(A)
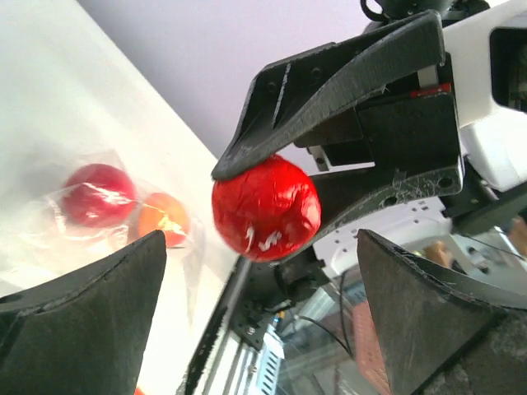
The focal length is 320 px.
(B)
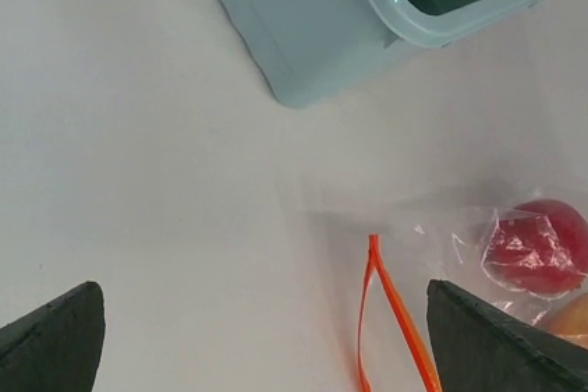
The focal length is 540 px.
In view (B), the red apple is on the right.
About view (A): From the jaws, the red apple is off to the left as seen in the photo.
